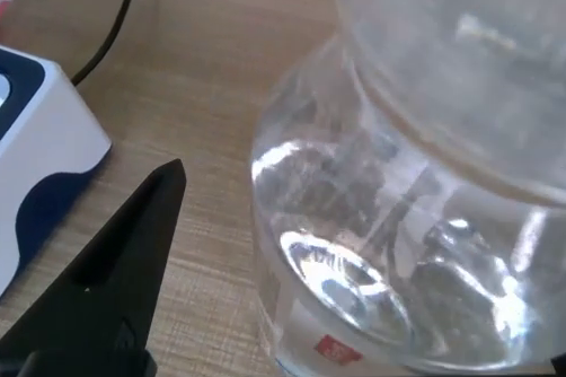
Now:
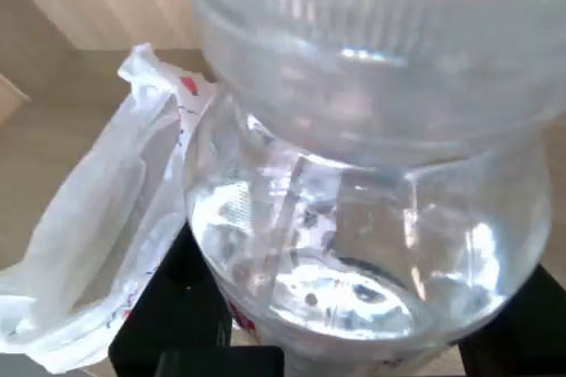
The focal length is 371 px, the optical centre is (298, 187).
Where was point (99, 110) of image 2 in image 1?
out of view
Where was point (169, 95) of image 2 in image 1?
out of view
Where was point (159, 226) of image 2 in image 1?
out of view
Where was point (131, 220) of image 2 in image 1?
out of view
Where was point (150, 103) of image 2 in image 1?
out of view
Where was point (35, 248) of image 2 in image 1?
out of view
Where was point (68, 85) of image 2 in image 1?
out of view
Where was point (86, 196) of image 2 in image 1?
out of view
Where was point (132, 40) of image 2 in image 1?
out of view
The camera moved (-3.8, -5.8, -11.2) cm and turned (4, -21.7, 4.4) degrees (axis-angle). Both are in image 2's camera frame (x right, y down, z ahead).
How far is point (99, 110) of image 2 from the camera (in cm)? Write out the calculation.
Same point in image 1: out of view, so can't triangulate
Estimated depth: about 60.0 cm
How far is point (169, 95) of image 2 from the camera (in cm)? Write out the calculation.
Same point in image 1: out of view, so can't triangulate
Estimated depth: about 41.5 cm
